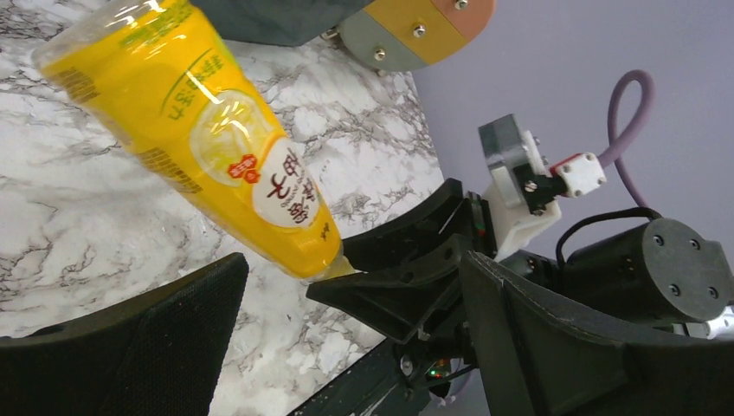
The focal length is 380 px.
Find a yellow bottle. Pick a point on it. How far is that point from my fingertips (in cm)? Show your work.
Where the fingertips would meet: pixel (352, 259), depth ~ 14.9 cm
Yellow bottle: pixel (141, 64), depth ~ 14.0 cm
Forward = object depth - fingertip depth = 14.0 - 14.9 = -0.9 cm
Right of the fingertips ~ -7.9 cm
Down from the fingertips ~ -7.4 cm
Distance = sqrt(forward**2 + right**2 + down**2) = sqrt((-0.9)**2 + (-7.9)**2 + (-7.4)**2) = 10.9 cm
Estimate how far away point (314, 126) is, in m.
0.546
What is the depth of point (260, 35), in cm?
46.6
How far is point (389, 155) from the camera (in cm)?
69.1
